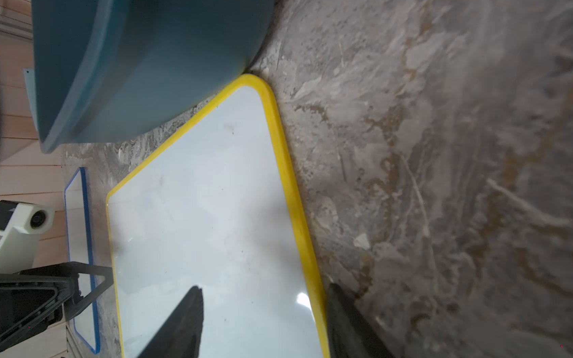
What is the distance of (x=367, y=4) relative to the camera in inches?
3.41

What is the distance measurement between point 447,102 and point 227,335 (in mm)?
161

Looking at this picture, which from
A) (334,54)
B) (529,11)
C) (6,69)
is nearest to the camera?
(529,11)

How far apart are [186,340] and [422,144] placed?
9.4cm

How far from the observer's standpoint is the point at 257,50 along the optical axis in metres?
0.114

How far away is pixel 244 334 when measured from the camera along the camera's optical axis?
0.136 m

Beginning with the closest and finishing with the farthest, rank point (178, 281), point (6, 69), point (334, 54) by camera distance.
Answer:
point (334, 54)
point (178, 281)
point (6, 69)

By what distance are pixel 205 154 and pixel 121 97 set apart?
67 millimetres

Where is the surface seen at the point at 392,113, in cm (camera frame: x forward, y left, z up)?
(8.4, -3.7, 2.2)

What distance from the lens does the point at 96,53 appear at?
6.0cm

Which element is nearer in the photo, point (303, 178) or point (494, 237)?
point (494, 237)

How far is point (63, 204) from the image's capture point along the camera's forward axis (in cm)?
56.0

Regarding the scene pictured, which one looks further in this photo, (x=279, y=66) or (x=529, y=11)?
(x=279, y=66)

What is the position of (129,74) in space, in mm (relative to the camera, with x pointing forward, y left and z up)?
(72, 55, 34)

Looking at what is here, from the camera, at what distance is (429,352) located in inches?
3.23

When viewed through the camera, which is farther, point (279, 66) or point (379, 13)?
point (279, 66)

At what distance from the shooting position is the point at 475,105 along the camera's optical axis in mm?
72

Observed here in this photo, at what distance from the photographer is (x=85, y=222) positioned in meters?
0.376

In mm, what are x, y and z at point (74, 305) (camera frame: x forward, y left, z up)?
(251, 252, -140)

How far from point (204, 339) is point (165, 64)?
90mm

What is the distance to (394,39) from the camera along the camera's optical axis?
0.082 m

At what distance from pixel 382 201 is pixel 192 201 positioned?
5.01 inches
